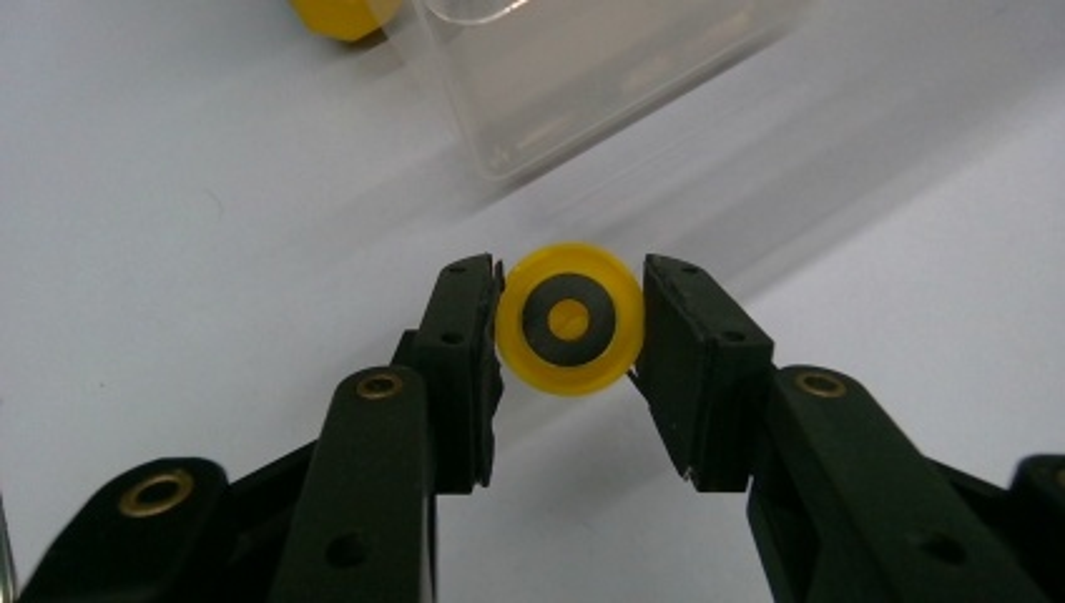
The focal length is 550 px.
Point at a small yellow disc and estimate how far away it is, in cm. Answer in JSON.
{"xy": [571, 302], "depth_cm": 9.3}
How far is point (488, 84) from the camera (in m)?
0.185
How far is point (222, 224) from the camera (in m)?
0.178
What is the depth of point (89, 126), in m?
0.199
